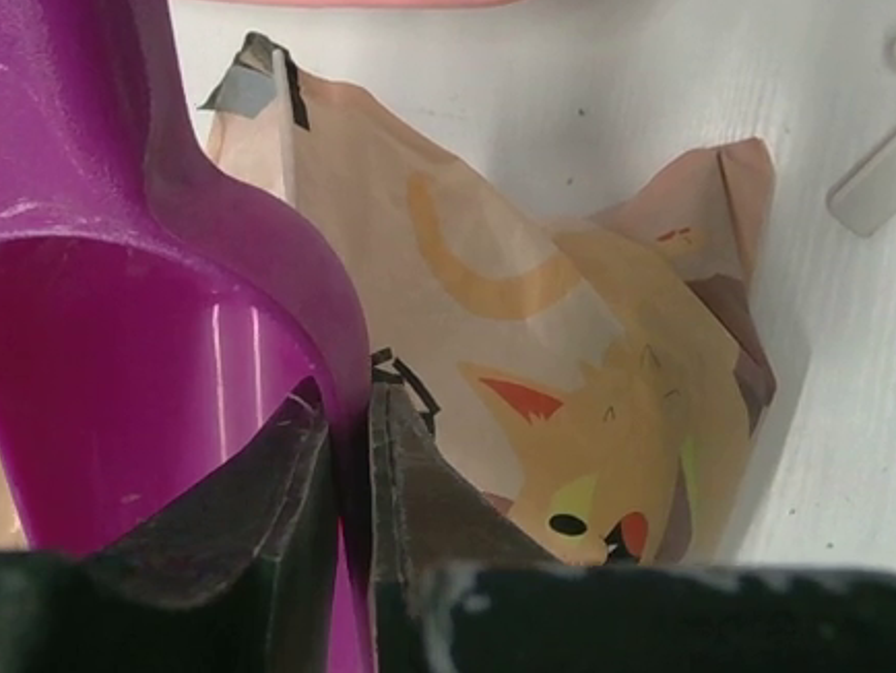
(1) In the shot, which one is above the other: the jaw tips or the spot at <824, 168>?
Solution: The spot at <824, 168>.
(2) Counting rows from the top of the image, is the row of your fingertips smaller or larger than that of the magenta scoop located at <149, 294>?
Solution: Larger.
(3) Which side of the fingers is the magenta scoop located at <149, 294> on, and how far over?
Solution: Left 3.5cm.
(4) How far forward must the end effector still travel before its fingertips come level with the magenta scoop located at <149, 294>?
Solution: 1.2cm.
